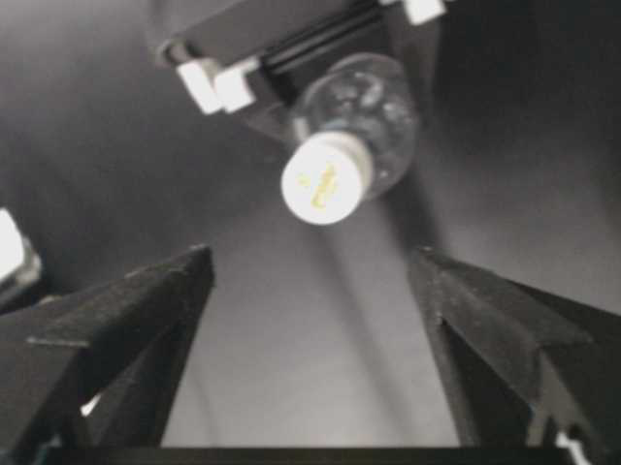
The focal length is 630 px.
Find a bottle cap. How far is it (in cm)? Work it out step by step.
Position in the image: (328, 171)
Edge pixels: (299, 217), (356, 136)
Span in pixels = √((356 - 299)² + (217 - 136)²) = 99 px
Real span ≈ 4.0 cm
Distance from the camera = focal length · real span / span in pixels = 630 · 4.0 / 99 = 25.5 cm
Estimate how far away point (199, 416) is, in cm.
54.5
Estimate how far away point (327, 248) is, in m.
0.46
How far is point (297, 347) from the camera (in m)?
0.50
